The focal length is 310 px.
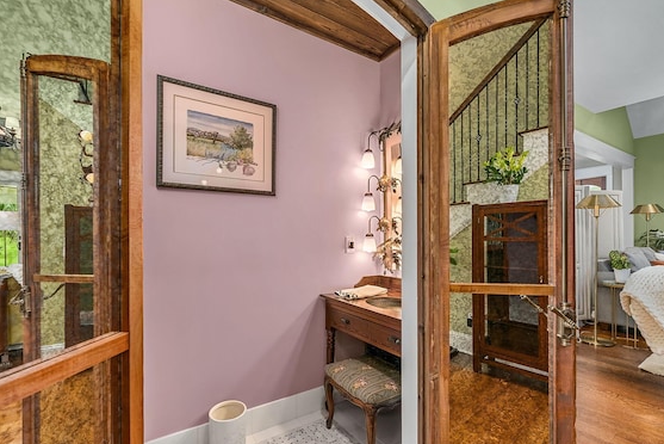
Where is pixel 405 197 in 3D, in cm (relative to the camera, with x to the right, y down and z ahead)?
(31, -10, 137)

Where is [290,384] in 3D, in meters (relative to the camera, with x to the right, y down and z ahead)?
(-0.30, 1.14, 2.14)

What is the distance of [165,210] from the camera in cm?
173

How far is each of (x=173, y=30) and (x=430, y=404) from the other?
2.28 m

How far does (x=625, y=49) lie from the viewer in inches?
131

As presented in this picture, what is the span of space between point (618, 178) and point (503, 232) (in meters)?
5.80

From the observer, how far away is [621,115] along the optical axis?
17.1 ft

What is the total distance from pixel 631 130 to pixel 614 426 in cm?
537

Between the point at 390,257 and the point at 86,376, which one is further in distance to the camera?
the point at 390,257

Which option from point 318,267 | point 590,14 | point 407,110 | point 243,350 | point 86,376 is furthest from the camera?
point 590,14

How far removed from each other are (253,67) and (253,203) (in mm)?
895

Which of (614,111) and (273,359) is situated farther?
(614,111)

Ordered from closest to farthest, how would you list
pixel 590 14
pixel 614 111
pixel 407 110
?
1. pixel 407 110
2. pixel 590 14
3. pixel 614 111

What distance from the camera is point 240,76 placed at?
80.1 inches

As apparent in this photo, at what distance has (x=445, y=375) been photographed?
4.03ft

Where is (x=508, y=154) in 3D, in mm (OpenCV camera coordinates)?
(708, -268, 1313)

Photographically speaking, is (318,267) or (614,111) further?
(614,111)

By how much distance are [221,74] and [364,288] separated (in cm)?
174

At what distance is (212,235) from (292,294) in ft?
2.26

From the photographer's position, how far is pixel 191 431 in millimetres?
1734

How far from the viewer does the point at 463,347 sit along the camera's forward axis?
1306mm

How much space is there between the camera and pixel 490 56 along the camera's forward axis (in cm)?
134

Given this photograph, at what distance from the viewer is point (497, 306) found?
1327 mm
